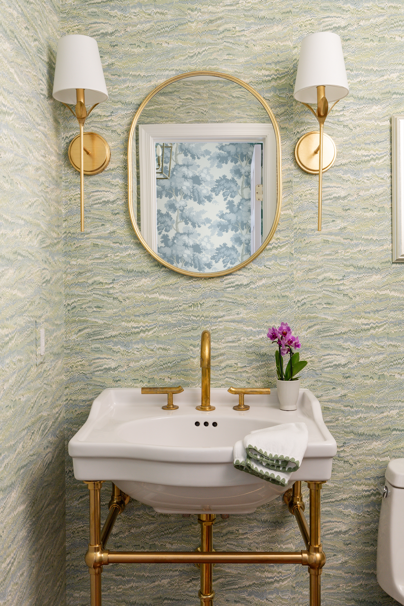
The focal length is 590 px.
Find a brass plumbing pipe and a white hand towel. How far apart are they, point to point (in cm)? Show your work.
Brass plumbing pipe: at (205, 557), depth: about 145.1 cm
White hand towel: at (272, 452), depth: about 134.5 cm
Gap across the image: about 32.2 cm
Depth gap = 145.1 - 134.5 = 10.6 cm
Straight-line distance = sqrt(gap across the image^2 + depth gap^2) = sqrt(32.2^2 + 10.6^2) = 33.9 cm
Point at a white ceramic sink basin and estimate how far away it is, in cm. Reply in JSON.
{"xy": [190, 448], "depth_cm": 134.4}
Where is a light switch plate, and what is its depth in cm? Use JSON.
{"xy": [39, 341], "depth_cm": 159.0}
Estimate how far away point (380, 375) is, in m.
1.783
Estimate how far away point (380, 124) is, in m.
1.760
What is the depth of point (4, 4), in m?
1.399
